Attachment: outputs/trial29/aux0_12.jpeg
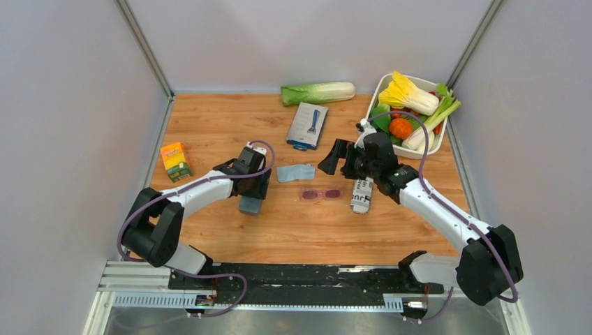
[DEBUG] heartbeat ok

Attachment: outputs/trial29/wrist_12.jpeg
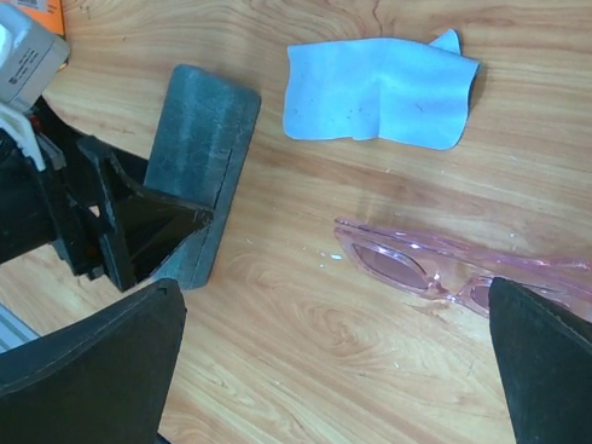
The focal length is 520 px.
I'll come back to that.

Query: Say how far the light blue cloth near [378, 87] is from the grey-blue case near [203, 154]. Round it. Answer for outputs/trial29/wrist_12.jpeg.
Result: Looks like 5in.
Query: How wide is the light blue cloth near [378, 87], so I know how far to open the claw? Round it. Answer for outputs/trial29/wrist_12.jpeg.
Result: I'd estimate 2in.
